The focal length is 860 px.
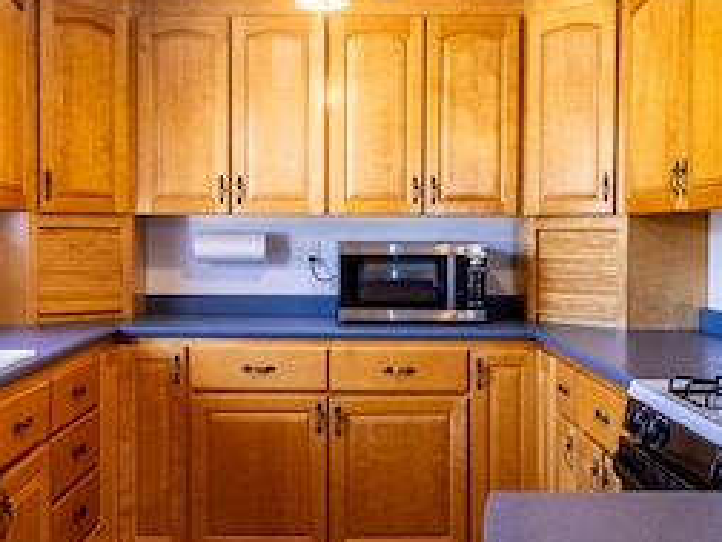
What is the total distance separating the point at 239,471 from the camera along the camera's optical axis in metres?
3.16

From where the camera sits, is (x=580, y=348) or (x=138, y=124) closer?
(x=580, y=348)

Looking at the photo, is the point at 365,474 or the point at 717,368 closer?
the point at 717,368

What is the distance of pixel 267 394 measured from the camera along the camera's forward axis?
3157 millimetres

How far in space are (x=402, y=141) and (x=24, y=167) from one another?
1408mm

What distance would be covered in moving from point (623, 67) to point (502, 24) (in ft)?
1.71

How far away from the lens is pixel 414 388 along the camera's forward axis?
3.16 m

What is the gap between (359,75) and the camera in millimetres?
3405

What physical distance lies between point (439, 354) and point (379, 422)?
34 cm

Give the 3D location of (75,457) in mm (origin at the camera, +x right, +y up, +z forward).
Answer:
(-906, -595, 2721)

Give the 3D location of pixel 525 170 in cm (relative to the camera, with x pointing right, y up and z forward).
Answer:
(65, 40, 343)

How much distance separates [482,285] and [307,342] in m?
0.75

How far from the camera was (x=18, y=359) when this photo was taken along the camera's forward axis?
2.29m

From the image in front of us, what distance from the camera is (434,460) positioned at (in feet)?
10.4

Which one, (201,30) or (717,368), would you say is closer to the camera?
(717,368)

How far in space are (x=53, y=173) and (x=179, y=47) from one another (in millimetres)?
706

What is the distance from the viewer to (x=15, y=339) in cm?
273

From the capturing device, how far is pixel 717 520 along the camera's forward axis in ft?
3.27

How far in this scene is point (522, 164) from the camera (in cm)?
344

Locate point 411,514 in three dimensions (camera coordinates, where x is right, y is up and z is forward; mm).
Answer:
(186, -906, 3164)

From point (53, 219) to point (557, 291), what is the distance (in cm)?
198
